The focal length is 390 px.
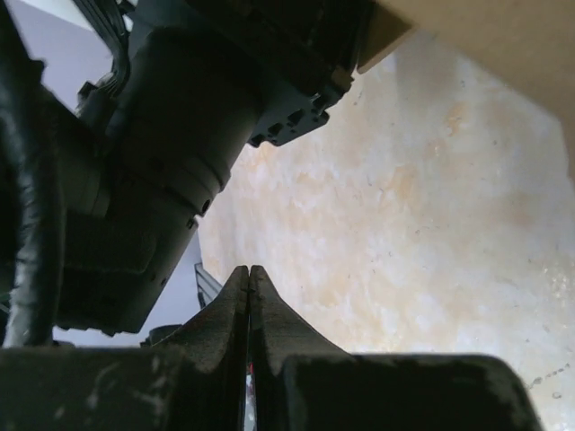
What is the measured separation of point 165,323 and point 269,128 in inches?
27.24

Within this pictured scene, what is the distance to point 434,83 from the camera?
0.192 meters

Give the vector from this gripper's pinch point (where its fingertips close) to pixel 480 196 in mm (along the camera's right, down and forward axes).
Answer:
(100, -30, 31)

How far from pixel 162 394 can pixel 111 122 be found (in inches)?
4.73

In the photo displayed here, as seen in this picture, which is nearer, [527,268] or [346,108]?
[527,268]

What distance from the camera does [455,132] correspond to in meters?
0.186

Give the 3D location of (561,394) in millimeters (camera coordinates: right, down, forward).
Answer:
(109, 72, 161)

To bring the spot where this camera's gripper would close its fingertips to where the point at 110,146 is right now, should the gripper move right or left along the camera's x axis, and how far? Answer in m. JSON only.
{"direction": "left", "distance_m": 0.044}

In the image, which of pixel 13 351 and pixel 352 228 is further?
pixel 352 228

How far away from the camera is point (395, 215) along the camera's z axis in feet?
0.756

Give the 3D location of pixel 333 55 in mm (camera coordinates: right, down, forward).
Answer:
(21, -74, 181)

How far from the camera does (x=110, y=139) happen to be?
0.126 metres

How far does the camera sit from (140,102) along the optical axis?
0.429ft

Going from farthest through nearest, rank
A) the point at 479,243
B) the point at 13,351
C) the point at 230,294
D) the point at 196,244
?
the point at 196,244
the point at 479,243
the point at 230,294
the point at 13,351

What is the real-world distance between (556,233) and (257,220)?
12.39 inches

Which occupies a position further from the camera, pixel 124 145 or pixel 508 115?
pixel 508 115

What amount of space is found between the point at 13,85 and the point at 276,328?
72 millimetres

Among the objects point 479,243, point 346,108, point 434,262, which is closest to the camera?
point 479,243

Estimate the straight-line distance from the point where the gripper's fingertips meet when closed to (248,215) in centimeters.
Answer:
31.7

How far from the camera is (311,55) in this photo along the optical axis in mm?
147

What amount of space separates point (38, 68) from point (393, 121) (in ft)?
0.598

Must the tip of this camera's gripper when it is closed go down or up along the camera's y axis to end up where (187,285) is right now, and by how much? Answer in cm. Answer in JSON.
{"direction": "down", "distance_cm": 12.5}

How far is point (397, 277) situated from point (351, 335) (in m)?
0.080

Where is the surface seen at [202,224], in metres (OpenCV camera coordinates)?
(-0.153, 0.015, 0.690)

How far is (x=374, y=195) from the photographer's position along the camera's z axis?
24.5 cm

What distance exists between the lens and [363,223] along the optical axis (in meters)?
0.260

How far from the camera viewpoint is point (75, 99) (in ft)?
2.139
